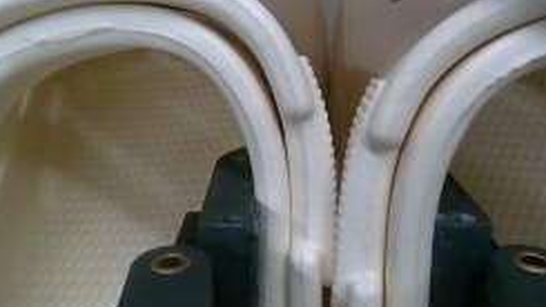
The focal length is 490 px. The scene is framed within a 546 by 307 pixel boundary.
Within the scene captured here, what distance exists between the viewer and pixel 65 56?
8.7 cm

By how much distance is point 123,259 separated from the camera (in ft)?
0.555

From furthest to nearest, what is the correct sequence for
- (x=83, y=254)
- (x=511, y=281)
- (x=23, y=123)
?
(x=83, y=254) → (x=23, y=123) → (x=511, y=281)

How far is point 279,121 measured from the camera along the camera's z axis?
0.085 meters

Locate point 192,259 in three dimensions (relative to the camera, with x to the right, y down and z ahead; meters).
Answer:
(-0.012, 0.016, 0.073)

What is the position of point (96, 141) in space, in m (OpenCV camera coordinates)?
(-0.064, -0.004, 0.177)

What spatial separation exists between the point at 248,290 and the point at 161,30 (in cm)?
4.5

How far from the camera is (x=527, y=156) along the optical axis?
15.9 cm

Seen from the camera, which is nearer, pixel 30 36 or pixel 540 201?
pixel 30 36

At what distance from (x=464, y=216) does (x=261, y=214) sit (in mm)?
33

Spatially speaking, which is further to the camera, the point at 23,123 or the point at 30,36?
the point at 23,123

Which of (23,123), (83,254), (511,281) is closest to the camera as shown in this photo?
(511,281)

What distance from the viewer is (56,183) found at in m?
0.174

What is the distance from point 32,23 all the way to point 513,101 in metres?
0.144

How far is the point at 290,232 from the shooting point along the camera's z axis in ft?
0.267

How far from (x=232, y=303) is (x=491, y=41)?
0.187 feet

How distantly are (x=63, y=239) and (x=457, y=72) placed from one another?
15.1 centimetres

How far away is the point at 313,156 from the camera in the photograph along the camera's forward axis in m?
0.082

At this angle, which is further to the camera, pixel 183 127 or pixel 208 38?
pixel 183 127

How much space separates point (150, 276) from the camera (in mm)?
69

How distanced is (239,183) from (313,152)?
1.7cm

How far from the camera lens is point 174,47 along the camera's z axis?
8.3 cm

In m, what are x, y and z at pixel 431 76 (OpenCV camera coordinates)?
(0.023, -0.011, 0.071)
